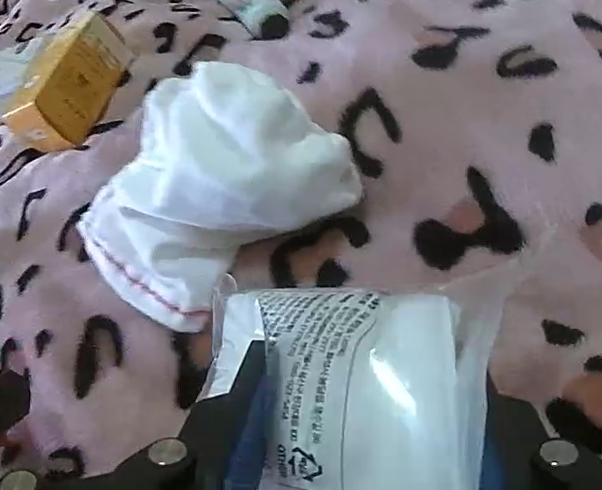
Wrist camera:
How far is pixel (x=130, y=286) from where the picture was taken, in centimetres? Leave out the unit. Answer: 20.2
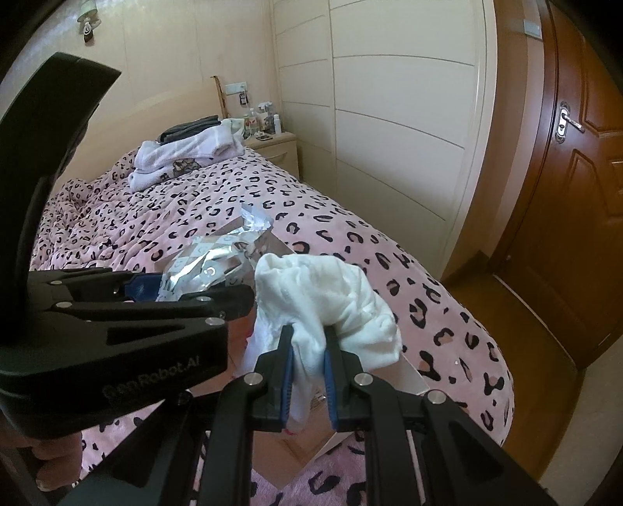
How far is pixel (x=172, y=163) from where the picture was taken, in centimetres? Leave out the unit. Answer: 81.0
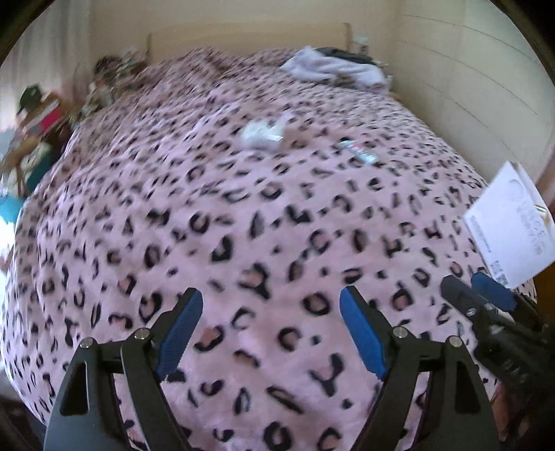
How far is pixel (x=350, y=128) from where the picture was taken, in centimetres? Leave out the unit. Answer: 47.6
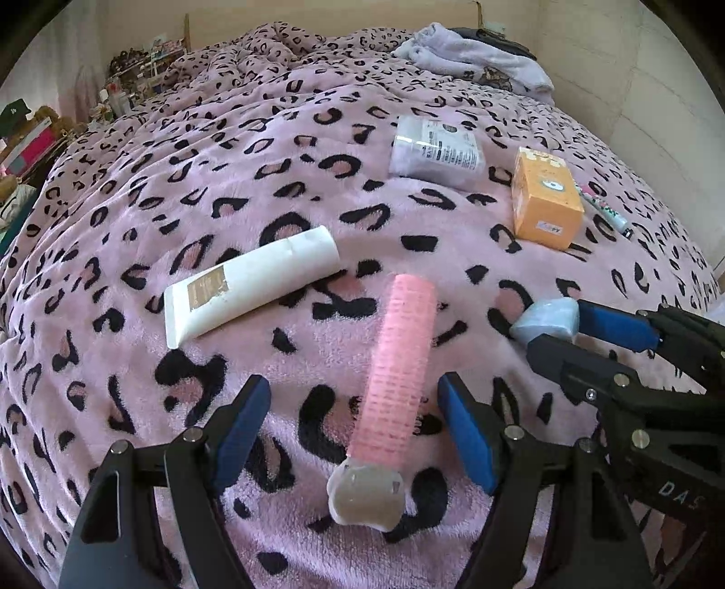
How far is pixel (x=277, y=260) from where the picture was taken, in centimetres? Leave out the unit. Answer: 13.9
